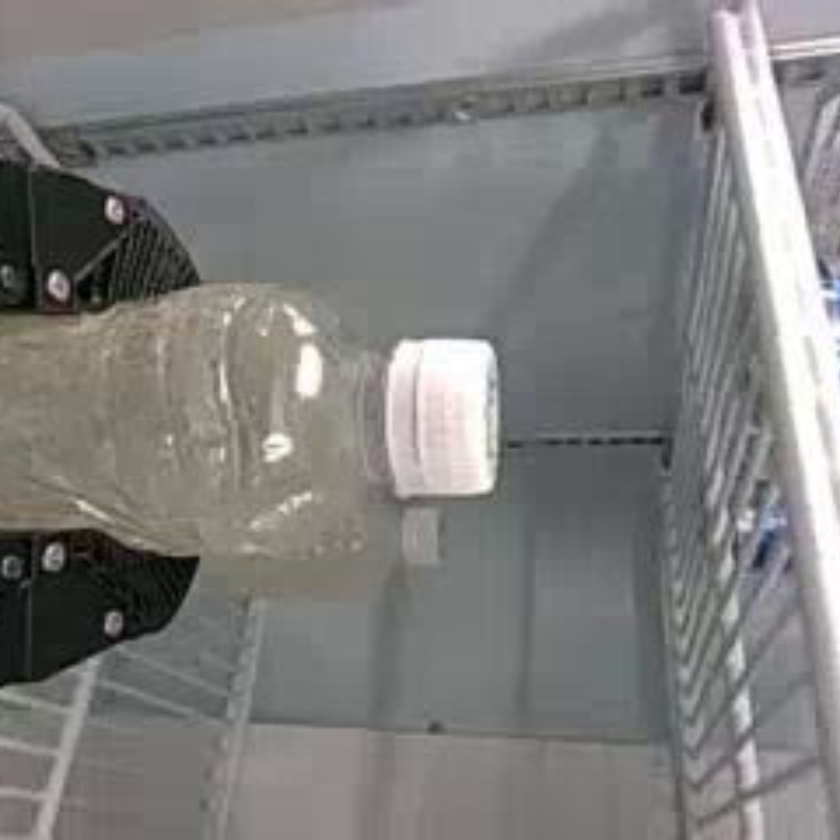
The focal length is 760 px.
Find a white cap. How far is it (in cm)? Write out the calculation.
Position in the image: (446, 372)
Edges: (442, 341), (442, 495)
Span in pixels = 495 - 341 = 154 px
Actual span ≈ 2.9 cm
Depth = focal length × actual span / span in pixels = 760 × 2.9 / 154 = 14.3 cm
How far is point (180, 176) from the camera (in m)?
0.34
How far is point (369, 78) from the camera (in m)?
0.29
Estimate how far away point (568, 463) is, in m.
0.55
